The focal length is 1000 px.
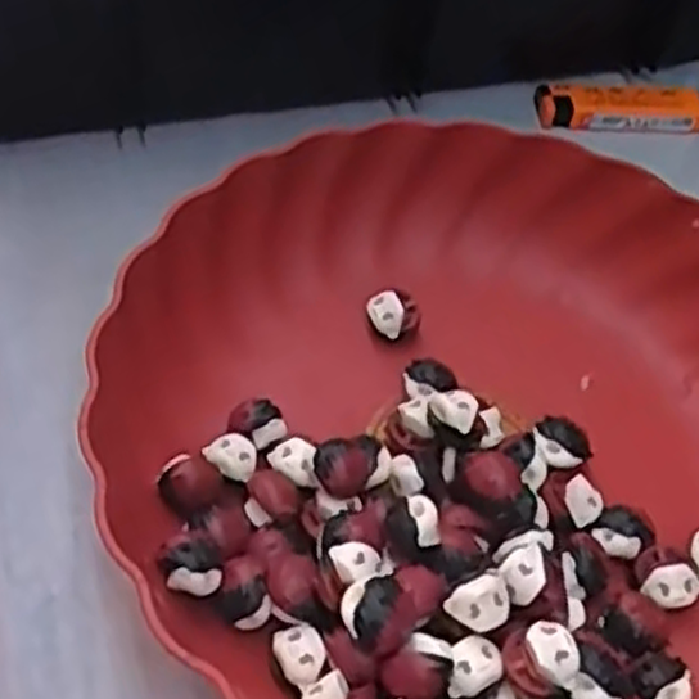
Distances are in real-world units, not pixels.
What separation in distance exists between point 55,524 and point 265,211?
137 millimetres

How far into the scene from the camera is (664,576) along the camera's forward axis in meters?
0.317

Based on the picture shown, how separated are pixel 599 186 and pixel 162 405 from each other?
191mm

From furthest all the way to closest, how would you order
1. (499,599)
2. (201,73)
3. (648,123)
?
(648,123) > (201,73) > (499,599)

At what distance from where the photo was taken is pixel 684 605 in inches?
12.54

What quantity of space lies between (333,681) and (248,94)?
269 millimetres

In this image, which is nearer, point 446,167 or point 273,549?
point 273,549

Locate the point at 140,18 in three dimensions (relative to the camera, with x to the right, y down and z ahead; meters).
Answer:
(-0.084, -0.132, 0.390)

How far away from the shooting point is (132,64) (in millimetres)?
416

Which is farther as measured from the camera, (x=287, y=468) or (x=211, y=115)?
(x=211, y=115)

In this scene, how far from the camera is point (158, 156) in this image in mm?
439

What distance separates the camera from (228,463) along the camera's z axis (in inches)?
12.77

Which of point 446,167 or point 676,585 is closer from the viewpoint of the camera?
point 676,585

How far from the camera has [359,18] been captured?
16.76 inches

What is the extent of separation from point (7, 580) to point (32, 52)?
0.208 m

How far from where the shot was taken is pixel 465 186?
15.89 inches

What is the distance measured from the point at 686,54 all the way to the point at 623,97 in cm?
5.8

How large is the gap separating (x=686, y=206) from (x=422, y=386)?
0.126 metres

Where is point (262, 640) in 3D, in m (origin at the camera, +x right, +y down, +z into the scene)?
(-0.025, 0.084, 0.298)

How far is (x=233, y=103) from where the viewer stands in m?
0.450

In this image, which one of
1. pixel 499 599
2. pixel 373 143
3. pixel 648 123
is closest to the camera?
pixel 499 599

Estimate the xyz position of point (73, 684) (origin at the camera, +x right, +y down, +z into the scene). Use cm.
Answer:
(-7.9, 9.5, 29.2)

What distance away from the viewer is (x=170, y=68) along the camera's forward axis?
421 mm
